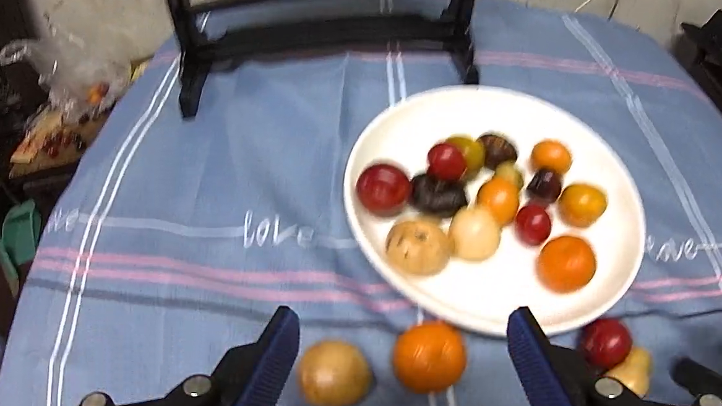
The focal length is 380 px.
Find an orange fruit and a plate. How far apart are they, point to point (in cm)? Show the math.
Orange fruit: at (430, 355), depth ≈ 21.2 cm
Plate: at (577, 129), depth ≈ 34.7 cm
Difference across the image ≈ 23.2 cm
Depth difference = 34.7 - 21.2 = 13.5 cm
Distance = √(difference across the image² + depth difference²) = √(23.2² + 13.5²) = 26.8 cm
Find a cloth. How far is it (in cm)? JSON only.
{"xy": [277, 166], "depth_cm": 33.4}
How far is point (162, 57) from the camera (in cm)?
44.8
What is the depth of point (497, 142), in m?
0.33
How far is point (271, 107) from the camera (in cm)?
38.5
